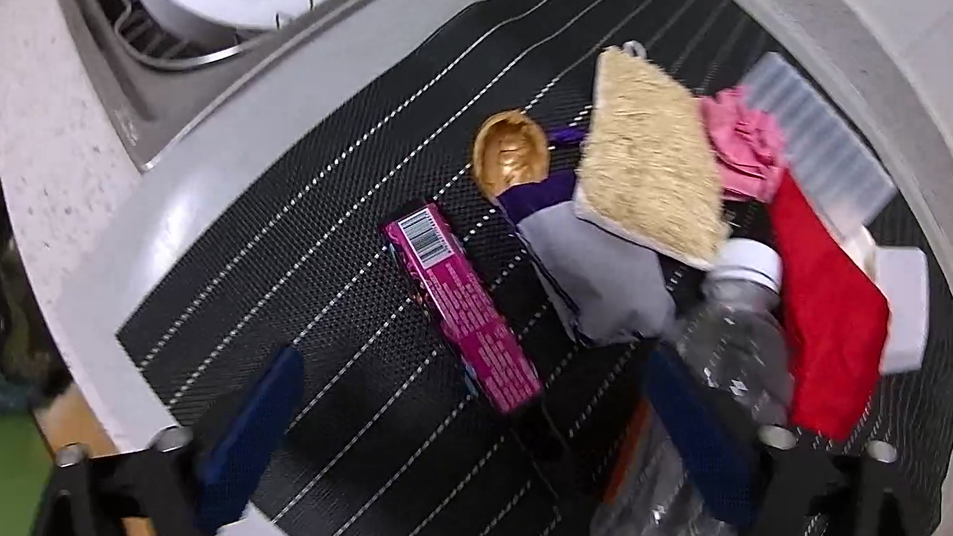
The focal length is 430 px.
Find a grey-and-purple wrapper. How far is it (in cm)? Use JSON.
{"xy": [595, 276], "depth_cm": 14.7}
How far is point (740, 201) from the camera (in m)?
0.20
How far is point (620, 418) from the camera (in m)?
0.15
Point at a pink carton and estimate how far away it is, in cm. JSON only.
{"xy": [458, 311], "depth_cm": 13.5}
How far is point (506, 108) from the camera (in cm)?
18.8
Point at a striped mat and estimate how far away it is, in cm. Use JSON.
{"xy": [367, 457], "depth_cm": 13.6}
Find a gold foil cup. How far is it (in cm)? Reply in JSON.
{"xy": [512, 155], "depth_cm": 16.3}
